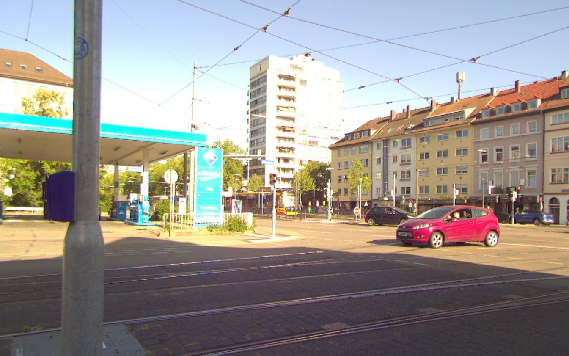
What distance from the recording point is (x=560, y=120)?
55.1 metres

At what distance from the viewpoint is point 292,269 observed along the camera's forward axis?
27.7ft

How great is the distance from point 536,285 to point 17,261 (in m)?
10.5

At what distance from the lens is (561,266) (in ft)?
32.0

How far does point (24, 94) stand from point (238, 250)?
55.8m

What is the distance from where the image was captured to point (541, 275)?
851 centimetres

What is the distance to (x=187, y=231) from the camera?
18054mm

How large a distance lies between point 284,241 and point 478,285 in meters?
9.14

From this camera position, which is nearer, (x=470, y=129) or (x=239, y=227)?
(x=239, y=227)

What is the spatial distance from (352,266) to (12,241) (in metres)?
11.7

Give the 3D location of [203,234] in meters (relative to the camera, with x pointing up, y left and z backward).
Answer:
(-2.32, 3.45, -17.46)

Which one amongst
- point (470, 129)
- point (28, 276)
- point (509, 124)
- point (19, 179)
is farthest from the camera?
point (470, 129)

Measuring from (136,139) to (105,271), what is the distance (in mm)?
16955

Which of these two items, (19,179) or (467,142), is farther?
(467,142)

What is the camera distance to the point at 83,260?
30.9 ft

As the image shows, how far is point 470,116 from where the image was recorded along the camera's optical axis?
6540 centimetres

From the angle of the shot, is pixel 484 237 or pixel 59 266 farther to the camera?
pixel 484 237

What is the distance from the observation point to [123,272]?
7.65 m

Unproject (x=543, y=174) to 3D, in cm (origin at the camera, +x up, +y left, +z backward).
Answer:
(35, -3387, -5636)

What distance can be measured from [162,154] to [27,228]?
44.2ft

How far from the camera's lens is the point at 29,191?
47874 mm

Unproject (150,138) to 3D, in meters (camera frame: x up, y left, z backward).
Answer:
(2.05, 7.38, -22.68)

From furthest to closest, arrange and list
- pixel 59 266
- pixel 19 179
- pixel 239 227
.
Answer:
pixel 19 179 → pixel 239 227 → pixel 59 266
